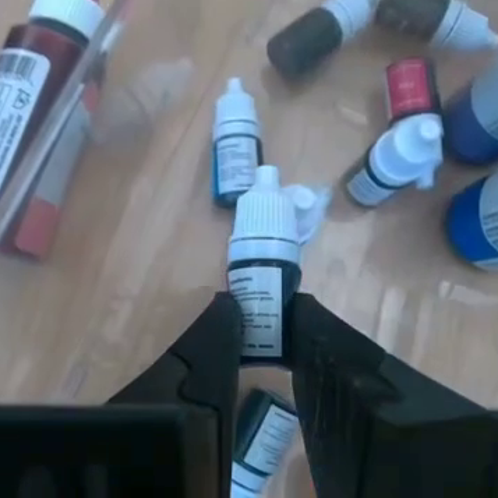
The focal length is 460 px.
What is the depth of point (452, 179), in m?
0.17
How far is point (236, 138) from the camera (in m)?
0.15
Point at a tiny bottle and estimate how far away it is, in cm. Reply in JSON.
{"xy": [402, 162], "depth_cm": 14.2}
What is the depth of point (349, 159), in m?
0.17
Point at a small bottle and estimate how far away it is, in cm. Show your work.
Position in the image: (237, 161)
Edge pixels: (214, 142), (260, 142)
Span in pixels = 260 - 214 = 46 px
Physical span: about 1.6 cm
Depth = focal length * physical span / span in pixels = 460 * 1.6 / 46 = 16.0 cm
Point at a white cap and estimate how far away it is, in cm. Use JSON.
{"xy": [463, 32], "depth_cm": 17.6}
